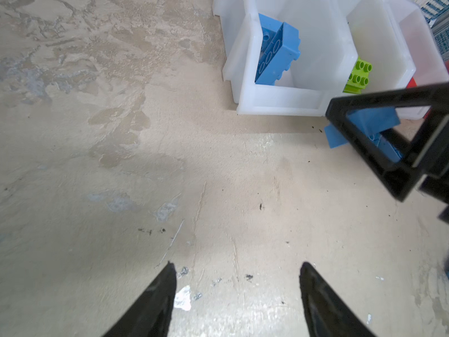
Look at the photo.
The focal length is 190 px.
In the left-right direction, how far is the lime green lego from the fingers? Use m.
Answer: right 0.165 metres
How far is the light blue plastic brick at x=281, y=53 from my fingertips? Use m.
Answer: 0.185 metres
How far does the hand have to reach forward to get level with the lime green lego? Use m.
Answer: 0.209 metres
